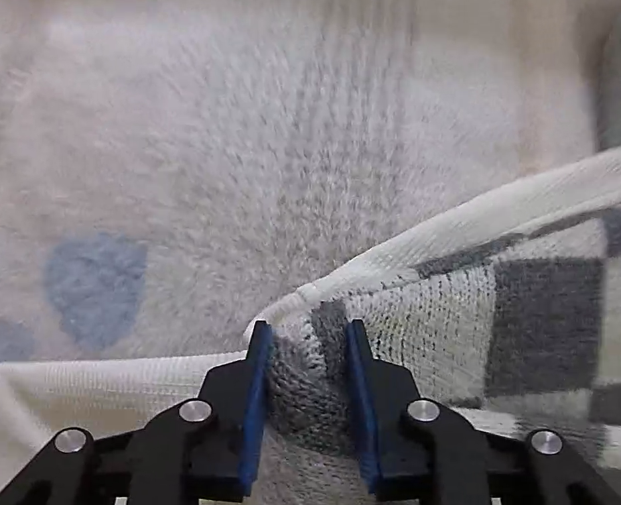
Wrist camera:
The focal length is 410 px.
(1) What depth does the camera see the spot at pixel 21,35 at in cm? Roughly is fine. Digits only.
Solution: 18
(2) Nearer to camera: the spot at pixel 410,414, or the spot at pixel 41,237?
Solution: spot at pixel 410,414
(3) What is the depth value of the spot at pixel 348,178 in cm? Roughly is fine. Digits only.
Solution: 17
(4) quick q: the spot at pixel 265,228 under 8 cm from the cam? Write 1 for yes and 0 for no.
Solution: 0
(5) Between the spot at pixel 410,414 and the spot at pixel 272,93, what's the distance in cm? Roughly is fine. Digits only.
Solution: 15
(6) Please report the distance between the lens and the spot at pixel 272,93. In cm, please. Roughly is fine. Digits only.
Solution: 18
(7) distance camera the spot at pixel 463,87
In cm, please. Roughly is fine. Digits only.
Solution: 18
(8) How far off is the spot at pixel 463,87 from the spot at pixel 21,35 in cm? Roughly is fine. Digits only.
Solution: 25
